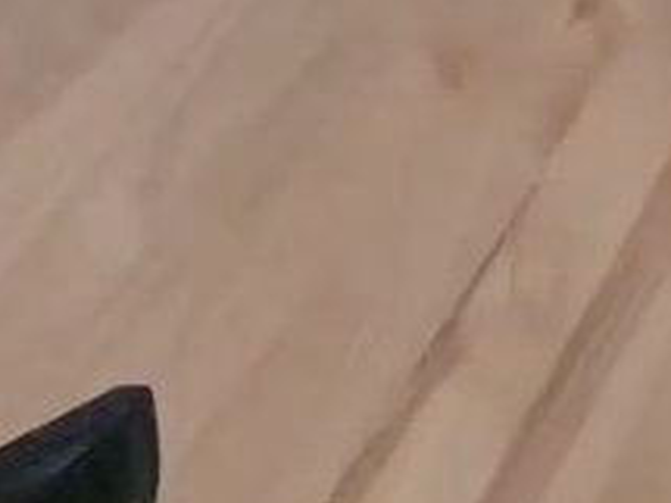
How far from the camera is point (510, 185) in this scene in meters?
0.37

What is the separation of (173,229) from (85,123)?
3.9 centimetres

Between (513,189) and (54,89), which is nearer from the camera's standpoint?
(54,89)

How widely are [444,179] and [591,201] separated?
2.94 inches

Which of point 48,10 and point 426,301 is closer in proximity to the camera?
point 48,10

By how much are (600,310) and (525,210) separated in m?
0.05

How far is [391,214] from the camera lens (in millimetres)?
343

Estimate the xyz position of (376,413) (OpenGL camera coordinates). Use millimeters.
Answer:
(14, -52, -324)

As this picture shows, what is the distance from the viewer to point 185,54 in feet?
1.02

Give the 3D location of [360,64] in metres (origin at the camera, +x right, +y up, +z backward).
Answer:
(0.009, 0.064, -0.347)

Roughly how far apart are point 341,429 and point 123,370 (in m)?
0.07

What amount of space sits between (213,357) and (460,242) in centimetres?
10.4

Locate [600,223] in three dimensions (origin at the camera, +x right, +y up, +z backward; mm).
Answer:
(106, 11, -397)

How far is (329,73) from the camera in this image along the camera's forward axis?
1.111 ft

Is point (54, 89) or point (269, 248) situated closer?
point (54, 89)

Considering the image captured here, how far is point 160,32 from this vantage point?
12.14 inches

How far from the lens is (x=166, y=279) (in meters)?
0.29

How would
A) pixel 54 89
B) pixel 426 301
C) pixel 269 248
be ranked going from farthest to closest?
pixel 426 301
pixel 269 248
pixel 54 89

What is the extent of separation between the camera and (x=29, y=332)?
0.27 metres

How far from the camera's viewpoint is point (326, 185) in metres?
0.33

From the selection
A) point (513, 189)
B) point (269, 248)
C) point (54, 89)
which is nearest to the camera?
point (54, 89)

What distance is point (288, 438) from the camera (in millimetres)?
306

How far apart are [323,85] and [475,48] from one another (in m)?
0.07
